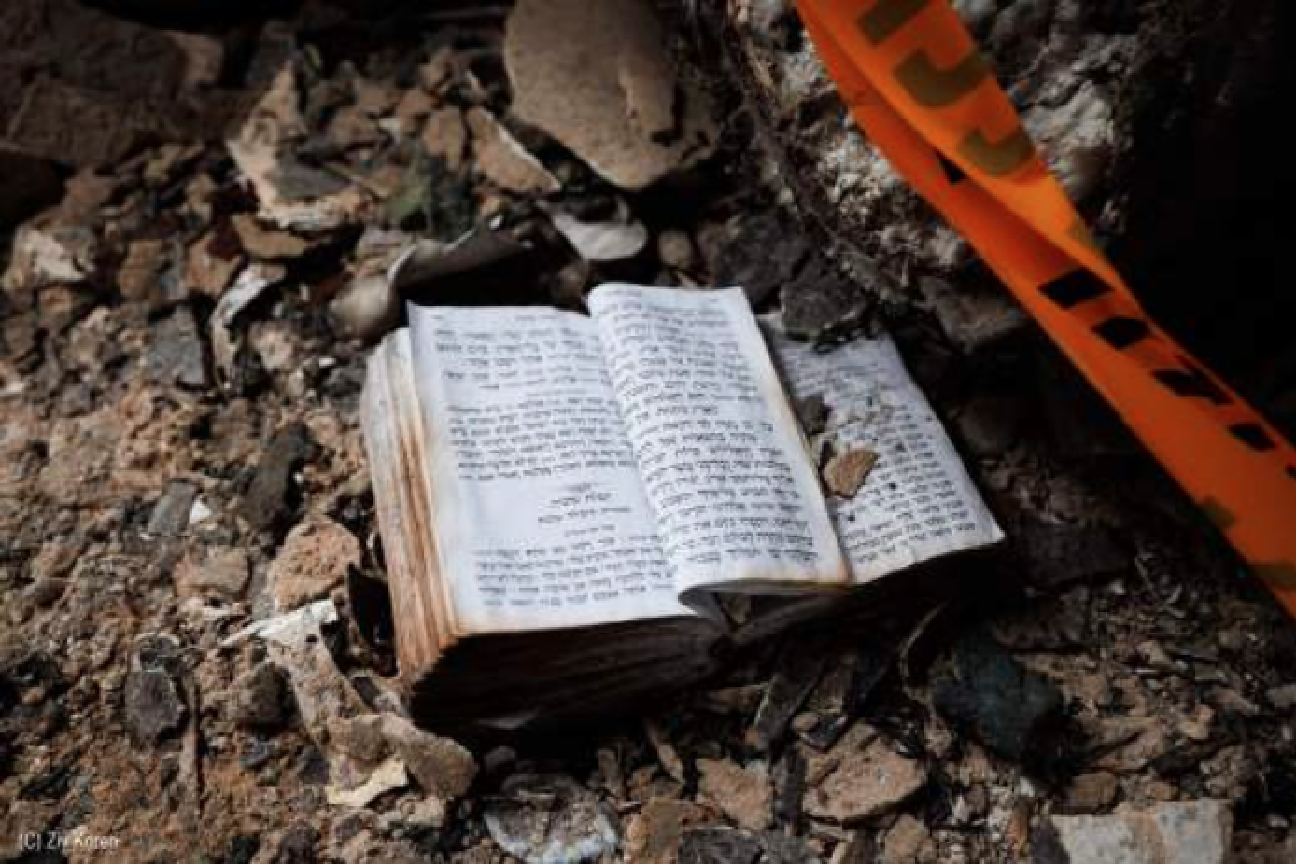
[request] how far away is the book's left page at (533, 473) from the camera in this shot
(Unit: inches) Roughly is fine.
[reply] 23 in
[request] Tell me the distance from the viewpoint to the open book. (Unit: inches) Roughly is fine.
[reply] 23 in
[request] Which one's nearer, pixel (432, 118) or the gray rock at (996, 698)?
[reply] the gray rock at (996, 698)
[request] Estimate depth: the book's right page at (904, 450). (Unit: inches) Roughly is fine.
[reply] 24 in
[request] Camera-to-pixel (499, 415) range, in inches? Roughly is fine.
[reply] 23 in
